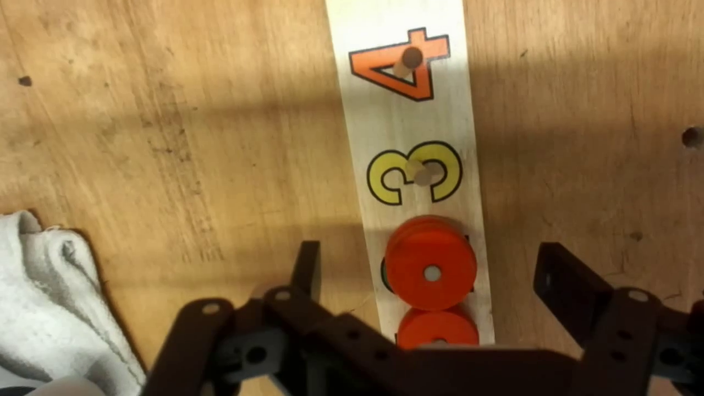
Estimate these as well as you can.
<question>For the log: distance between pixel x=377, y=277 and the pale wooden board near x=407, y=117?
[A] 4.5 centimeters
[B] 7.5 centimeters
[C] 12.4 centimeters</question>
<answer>[B] 7.5 centimeters</answer>
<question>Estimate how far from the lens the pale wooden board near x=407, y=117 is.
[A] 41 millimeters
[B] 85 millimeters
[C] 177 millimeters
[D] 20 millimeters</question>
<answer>[C] 177 millimeters</answer>
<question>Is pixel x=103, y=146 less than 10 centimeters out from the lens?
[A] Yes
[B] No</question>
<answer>[B] No</answer>
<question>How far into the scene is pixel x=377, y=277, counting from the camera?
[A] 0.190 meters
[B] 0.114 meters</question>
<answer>[A] 0.190 meters</answer>
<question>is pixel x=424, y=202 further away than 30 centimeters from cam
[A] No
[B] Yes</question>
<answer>[A] No</answer>
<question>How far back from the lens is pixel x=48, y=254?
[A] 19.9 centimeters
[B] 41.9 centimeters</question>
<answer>[A] 19.9 centimeters</answer>
